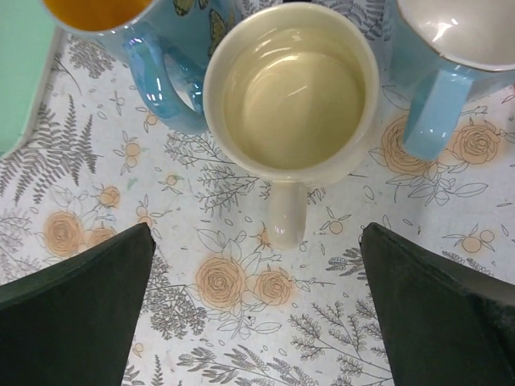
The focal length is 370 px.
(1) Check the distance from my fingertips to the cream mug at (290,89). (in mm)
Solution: About 149 millimetres from the cream mug at (290,89).
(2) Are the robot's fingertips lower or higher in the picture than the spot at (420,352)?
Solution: In the picture, the robot's fingertips appear higher than the spot at (420,352).
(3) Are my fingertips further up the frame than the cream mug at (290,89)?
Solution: No.
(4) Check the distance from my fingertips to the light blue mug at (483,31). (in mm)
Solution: About 209 millimetres from the light blue mug at (483,31).
